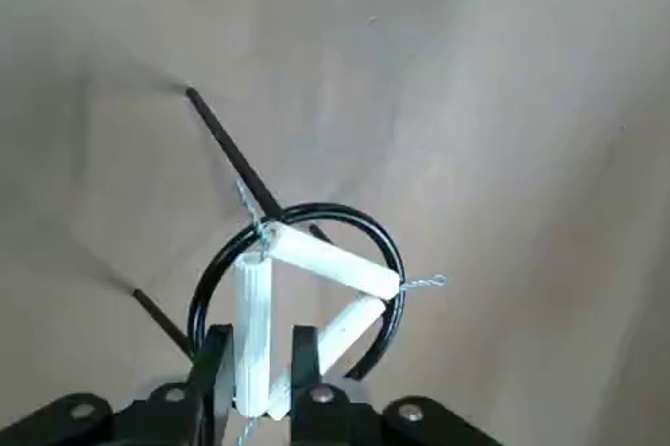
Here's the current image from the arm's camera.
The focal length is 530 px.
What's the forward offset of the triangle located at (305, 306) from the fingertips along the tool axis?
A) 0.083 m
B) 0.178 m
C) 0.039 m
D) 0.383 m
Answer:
B
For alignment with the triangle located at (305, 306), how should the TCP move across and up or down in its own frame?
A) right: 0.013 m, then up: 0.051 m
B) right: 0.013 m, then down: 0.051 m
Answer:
B
